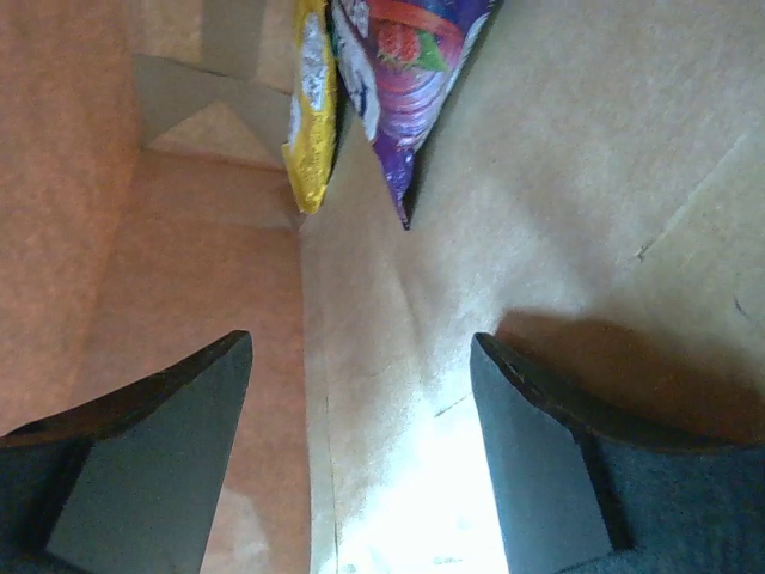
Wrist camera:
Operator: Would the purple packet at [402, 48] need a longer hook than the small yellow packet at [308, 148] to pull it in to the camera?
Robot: no
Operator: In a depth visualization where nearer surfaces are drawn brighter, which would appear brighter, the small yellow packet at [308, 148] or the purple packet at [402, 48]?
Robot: the purple packet
